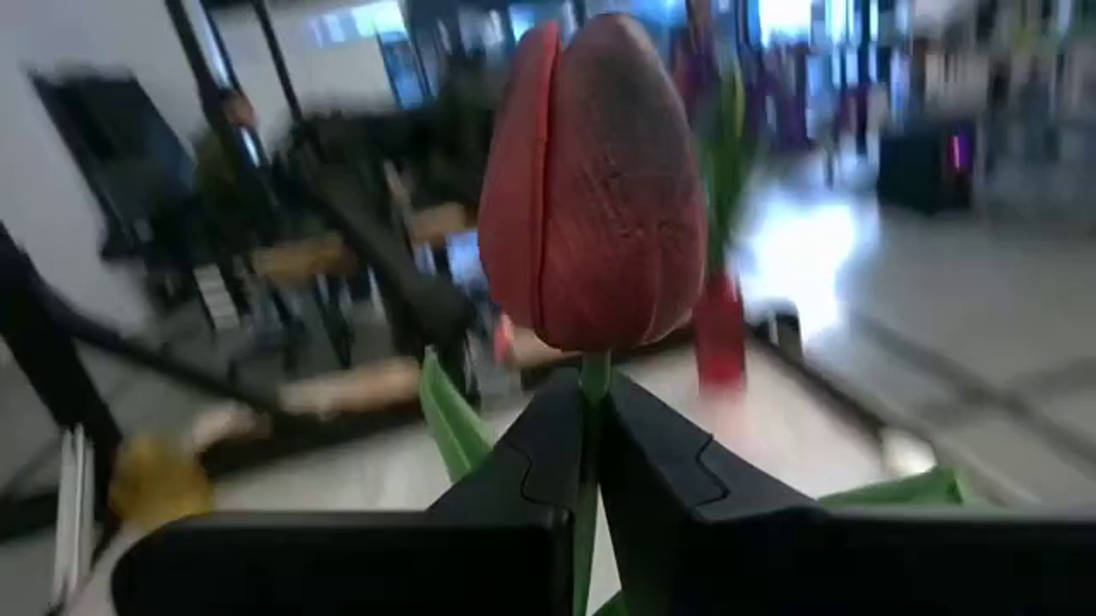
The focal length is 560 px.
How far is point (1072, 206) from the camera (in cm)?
286.2
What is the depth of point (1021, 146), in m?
3.078
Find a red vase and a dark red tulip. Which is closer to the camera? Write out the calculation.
Red vase: pixel (716, 313), depth ≈ 55.8 cm
Dark red tulip: pixel (591, 202), depth ≈ 8.2 cm
Comparison: 8.2 < 55.8
Closer to the camera: dark red tulip
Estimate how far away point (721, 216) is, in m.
0.473
